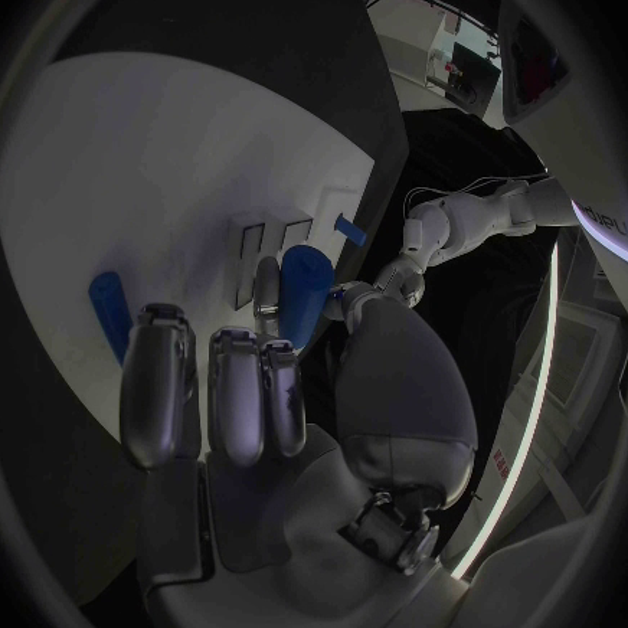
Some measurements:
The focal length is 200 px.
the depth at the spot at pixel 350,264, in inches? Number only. 19.6
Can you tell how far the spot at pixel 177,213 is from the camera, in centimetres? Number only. 7.3
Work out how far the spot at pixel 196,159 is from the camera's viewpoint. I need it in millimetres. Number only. 67
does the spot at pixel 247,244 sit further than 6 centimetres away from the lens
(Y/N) Y
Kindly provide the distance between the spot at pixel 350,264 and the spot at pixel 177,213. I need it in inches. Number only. 18.1
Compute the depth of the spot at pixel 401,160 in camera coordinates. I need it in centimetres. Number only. 44.1
